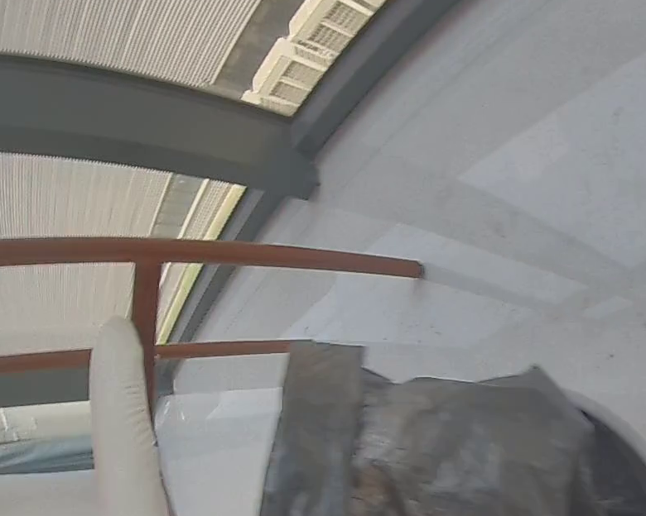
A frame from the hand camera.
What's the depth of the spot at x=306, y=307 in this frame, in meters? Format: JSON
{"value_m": 0.97}
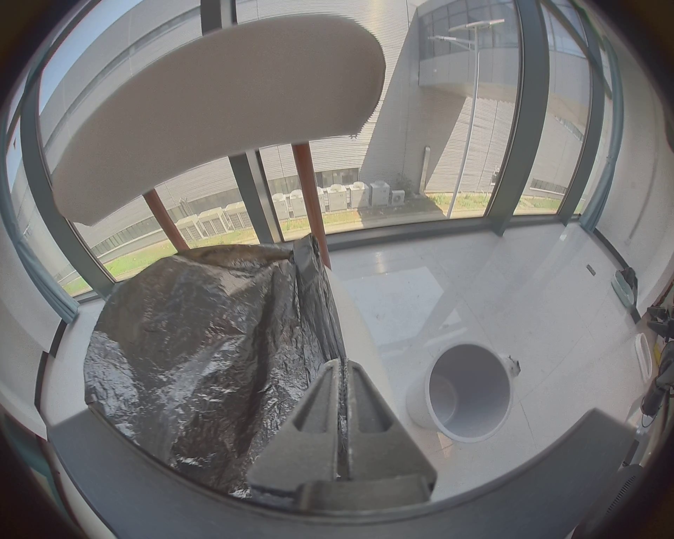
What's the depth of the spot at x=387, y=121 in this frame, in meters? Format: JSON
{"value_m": 0.60}
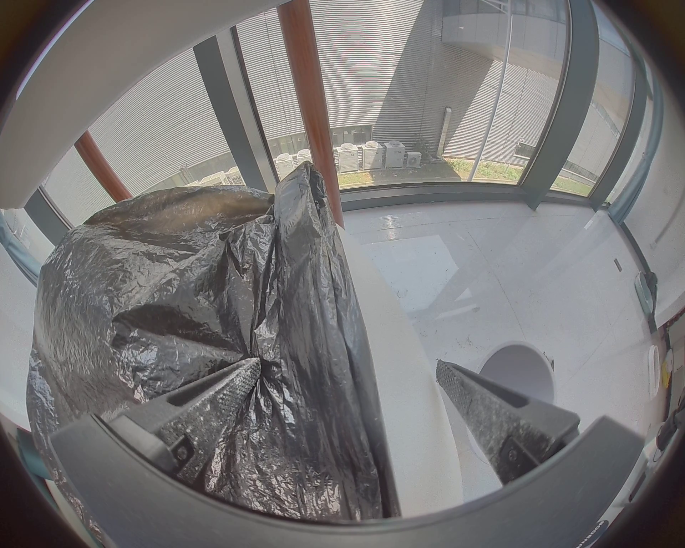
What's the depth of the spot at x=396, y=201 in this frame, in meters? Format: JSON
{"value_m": 0.74}
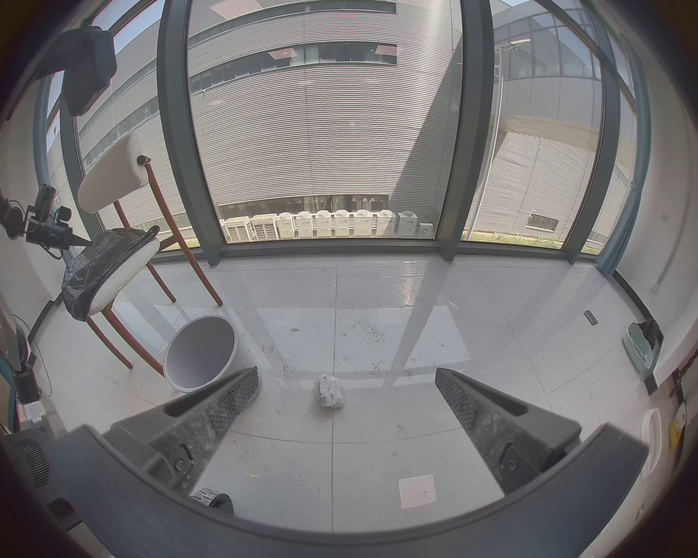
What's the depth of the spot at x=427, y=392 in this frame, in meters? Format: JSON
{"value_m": 0.50}
